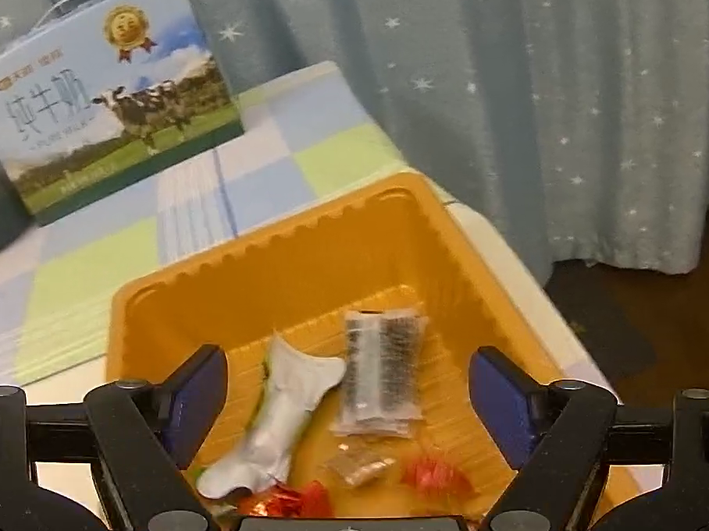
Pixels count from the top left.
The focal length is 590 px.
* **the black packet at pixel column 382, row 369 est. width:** 3.9 cm.
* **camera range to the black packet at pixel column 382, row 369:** 31.1 cm.
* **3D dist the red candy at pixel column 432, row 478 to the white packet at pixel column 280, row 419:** 9.2 cm.
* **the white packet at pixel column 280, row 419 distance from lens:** 30.4 cm.
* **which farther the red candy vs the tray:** The tray.
